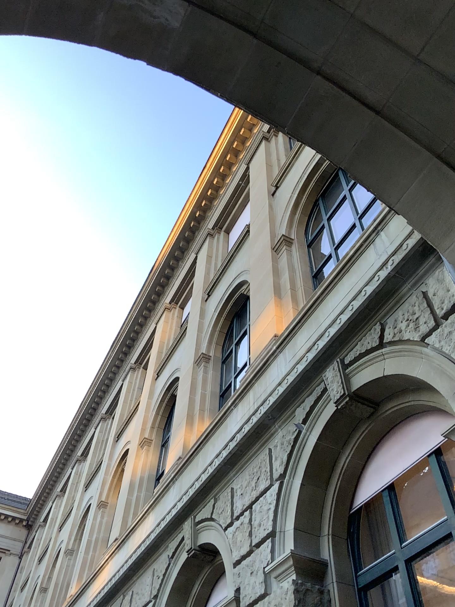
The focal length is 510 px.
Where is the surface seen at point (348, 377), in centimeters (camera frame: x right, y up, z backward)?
(116, -76, -482)

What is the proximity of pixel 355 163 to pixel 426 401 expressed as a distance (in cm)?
229

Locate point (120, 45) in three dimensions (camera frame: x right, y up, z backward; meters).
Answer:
(-0.51, 1.23, -2.45)

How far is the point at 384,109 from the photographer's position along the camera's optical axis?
9.20 feet

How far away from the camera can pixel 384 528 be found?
14.4 feet

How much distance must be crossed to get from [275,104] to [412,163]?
0.85 meters

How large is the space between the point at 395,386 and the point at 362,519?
1.39 metres

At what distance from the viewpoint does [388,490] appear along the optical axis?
14.8ft

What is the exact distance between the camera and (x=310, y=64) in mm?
2816

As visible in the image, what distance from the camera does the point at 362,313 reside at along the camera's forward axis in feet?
16.2

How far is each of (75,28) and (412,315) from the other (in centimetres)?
330

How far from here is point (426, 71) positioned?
8.65ft

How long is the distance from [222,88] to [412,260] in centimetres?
244

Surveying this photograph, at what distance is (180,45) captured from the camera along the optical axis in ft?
8.49

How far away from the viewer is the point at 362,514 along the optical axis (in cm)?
481

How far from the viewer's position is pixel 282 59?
280cm

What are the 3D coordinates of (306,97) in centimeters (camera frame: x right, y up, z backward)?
(45, 115, -288)
